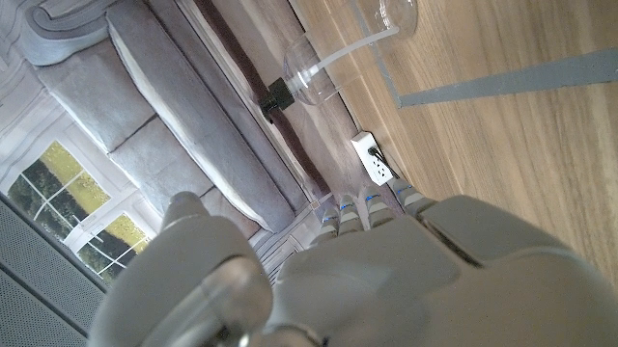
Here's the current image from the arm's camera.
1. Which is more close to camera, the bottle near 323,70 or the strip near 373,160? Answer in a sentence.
The bottle near 323,70 and the strip near 373,160 differ in depth, and the closer of them is the bottle.
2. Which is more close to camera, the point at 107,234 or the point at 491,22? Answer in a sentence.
The point at 107,234 and the point at 491,22 differ in depth, and the closer of them is the point at 491,22.
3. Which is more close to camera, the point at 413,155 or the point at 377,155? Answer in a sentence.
The point at 413,155 and the point at 377,155 differ in depth, and the closer of them is the point at 413,155.
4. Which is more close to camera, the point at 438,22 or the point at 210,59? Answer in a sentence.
The point at 438,22 and the point at 210,59 differ in depth, and the closer of them is the point at 438,22.
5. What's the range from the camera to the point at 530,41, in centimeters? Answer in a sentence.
The point at 530,41 sits 15.1 cm from the camera.
